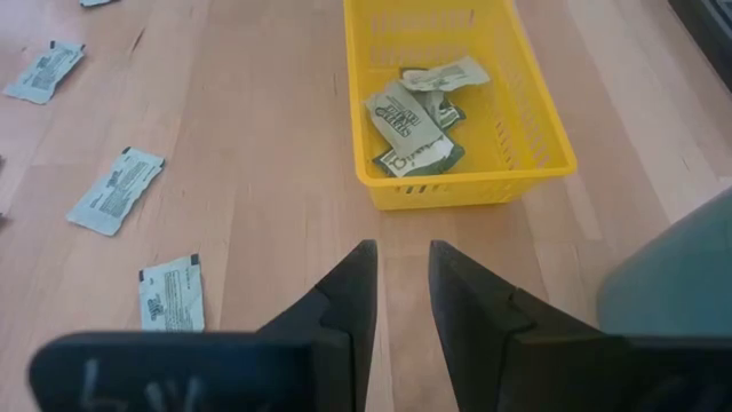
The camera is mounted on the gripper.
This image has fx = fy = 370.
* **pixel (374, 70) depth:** 29 centimeters
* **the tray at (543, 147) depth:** 21 centimeters
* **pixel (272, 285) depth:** 21 centimeters
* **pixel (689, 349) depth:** 3 centimeters
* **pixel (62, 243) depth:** 22 centimeters
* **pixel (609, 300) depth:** 20 centimeters
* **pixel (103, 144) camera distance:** 26 centimeters
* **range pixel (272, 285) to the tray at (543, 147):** 17 centimeters
